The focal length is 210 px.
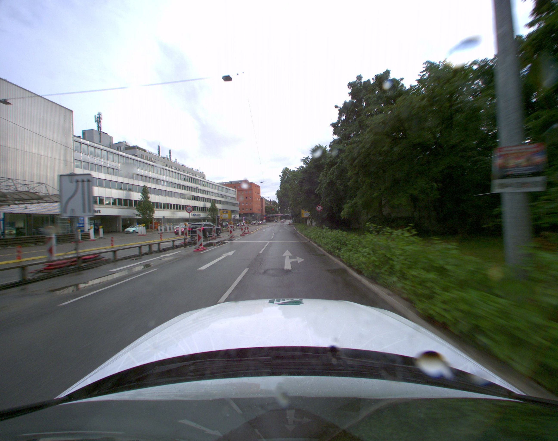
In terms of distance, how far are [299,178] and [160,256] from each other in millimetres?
19583

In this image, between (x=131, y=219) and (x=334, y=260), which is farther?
(x=131, y=219)

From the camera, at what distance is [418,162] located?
9255 mm

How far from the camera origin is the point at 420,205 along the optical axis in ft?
48.9

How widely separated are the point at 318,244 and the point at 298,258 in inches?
173

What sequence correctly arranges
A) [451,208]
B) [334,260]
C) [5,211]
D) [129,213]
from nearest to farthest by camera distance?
1. [334,260]
2. [451,208]
3. [5,211]
4. [129,213]

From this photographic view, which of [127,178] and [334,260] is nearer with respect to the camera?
[334,260]

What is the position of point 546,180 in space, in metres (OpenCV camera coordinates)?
(7.05, -1.01, 5.57)

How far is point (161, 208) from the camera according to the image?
55950 mm

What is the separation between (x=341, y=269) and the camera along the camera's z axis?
769 cm

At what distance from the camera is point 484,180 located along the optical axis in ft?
33.5

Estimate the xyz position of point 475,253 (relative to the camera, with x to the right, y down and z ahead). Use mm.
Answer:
(5904, 1052, 6412)

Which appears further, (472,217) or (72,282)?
(472,217)

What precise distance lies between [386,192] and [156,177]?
65351 millimetres

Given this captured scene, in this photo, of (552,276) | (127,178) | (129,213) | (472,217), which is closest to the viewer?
(552,276)

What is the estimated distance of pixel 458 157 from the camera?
8.19 meters

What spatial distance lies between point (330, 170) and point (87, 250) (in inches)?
652

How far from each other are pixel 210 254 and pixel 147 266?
9.22ft

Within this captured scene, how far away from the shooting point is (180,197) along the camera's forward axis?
208ft

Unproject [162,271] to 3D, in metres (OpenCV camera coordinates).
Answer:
(-3.83, 1.64, 6.62)

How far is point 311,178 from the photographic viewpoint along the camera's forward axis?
968 inches

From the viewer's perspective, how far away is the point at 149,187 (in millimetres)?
52031

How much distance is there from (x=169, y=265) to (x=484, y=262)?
327 inches
